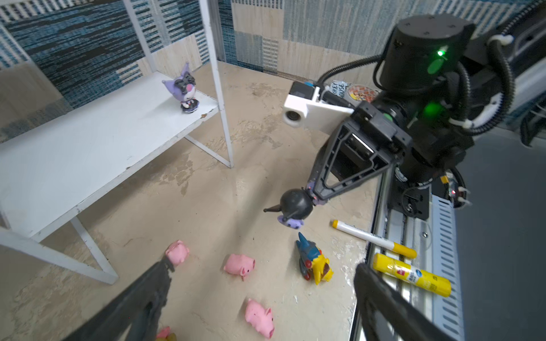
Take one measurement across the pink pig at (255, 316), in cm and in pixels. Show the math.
True span: about 4.1 cm
Endpoints: (245, 312), (273, 325)
Span in the image = sqrt((273 - 245)^2 + (325 - 312)^2) = 31 px
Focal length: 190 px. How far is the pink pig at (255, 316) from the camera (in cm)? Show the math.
Depth = focal length * true span / span in the image = 190 * 4.1 / 31 = 25.1 cm
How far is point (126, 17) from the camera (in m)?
0.533
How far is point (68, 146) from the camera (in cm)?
27.7
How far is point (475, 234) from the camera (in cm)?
35.4
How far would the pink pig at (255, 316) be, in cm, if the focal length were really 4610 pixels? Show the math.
Depth = focal length * true span / span in the image = 4610 * 4.1 / 31 = 609.7 cm
